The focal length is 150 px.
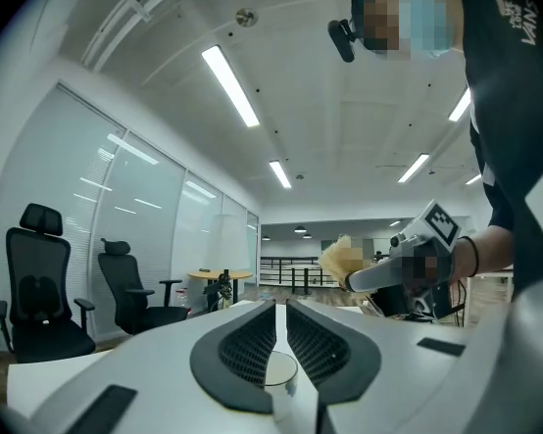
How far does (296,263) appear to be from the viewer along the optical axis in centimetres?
505.7

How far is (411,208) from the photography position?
13.079 ft

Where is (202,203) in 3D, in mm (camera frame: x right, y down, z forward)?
(-1295, -267, 2664)

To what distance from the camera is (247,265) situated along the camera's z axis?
478mm

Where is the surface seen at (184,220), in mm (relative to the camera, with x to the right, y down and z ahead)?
(-1407, 49, 2234)

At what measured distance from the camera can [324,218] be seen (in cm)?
480.6

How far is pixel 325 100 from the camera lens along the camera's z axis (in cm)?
235.5

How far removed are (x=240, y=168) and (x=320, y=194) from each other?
2837 millimetres

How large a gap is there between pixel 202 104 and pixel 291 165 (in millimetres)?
2887

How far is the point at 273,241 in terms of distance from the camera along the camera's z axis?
218.38 inches

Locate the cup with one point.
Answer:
[280, 367]

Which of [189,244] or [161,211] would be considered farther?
[189,244]

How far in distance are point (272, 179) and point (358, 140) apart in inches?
109.06

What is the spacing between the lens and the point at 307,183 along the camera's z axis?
5256 mm

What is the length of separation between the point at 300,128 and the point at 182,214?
3.00 meters

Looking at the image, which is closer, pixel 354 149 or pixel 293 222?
pixel 354 149

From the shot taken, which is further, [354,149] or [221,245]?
[354,149]

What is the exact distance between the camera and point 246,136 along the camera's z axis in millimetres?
3243
